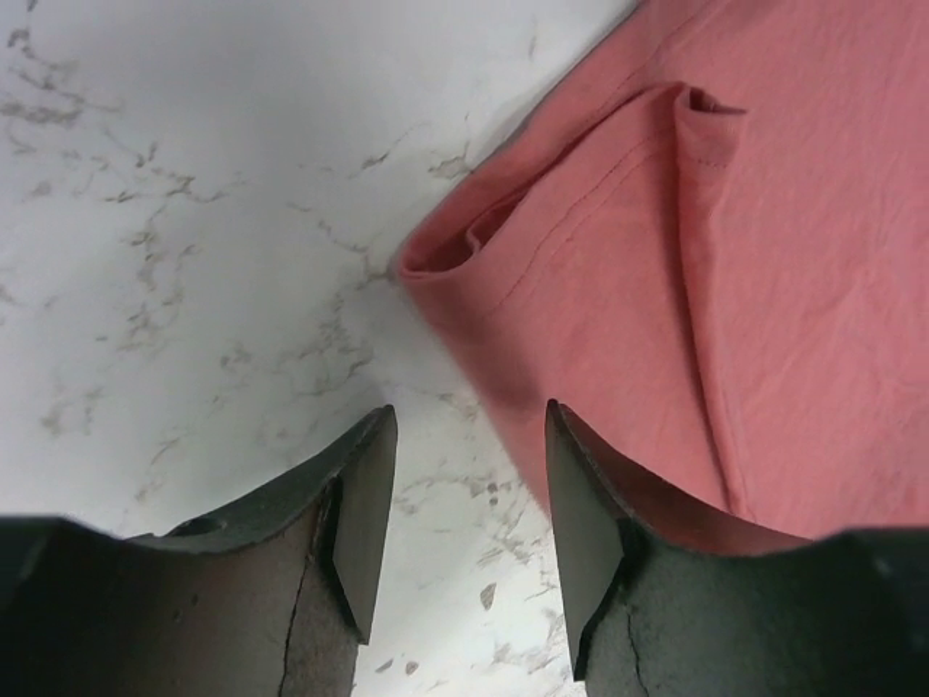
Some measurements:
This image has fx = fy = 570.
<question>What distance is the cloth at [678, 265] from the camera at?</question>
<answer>Around 206mm</answer>
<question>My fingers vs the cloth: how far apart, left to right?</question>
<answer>Right: 77mm</answer>
